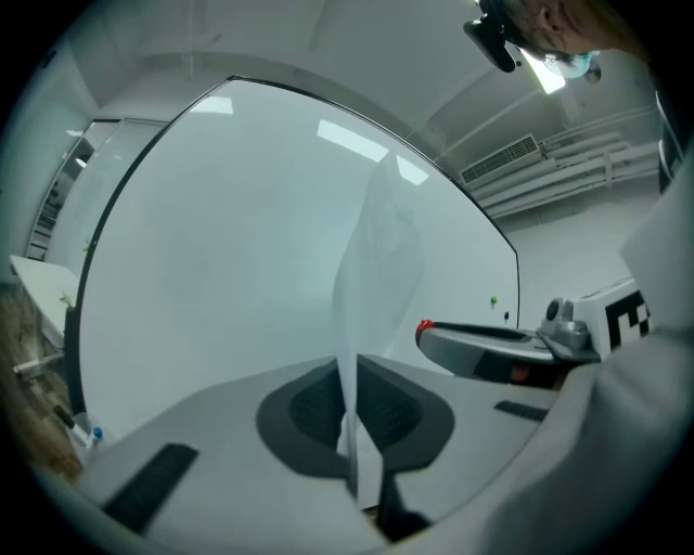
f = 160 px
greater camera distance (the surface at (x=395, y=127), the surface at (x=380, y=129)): surface at (x=395, y=127)
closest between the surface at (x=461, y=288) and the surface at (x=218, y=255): surface at (x=218, y=255)
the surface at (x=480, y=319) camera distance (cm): 34.2
